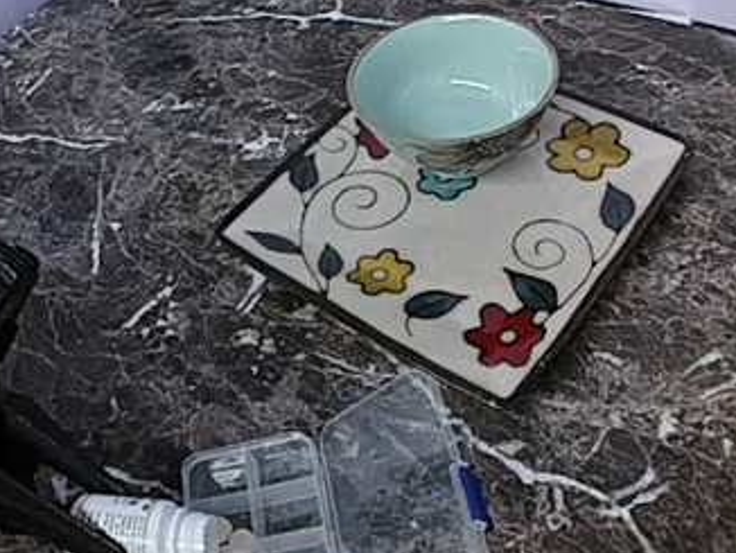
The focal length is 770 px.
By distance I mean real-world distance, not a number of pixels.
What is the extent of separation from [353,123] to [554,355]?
208 millimetres

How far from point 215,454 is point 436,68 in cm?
26.0

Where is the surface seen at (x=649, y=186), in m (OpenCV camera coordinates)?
(0.159, -0.049, 0.416)

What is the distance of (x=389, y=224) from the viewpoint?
0.443 meters

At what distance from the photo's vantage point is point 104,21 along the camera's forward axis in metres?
0.690

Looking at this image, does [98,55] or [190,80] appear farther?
[98,55]

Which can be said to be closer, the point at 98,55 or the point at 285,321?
the point at 285,321

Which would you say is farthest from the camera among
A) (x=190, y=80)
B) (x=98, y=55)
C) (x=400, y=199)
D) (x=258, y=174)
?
(x=98, y=55)

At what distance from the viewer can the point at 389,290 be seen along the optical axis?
41.1 centimetres

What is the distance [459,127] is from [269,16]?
271mm

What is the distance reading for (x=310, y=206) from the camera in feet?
1.510

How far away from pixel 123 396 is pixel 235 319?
0.077m

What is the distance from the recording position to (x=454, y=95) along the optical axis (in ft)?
1.494

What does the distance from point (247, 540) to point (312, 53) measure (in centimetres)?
39.2

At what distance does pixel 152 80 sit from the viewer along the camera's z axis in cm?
60.6

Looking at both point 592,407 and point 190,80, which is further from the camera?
point 190,80

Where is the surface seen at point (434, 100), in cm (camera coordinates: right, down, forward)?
(4.0, -10.5, 45.5)

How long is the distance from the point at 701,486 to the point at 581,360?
88 millimetres

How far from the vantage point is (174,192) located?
507mm

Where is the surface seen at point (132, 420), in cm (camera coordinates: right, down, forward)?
(-12.5, 7.9, 39.7)

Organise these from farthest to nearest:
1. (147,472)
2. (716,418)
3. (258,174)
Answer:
(258,174) > (147,472) > (716,418)

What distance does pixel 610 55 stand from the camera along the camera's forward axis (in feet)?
1.709

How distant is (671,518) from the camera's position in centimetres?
31.4
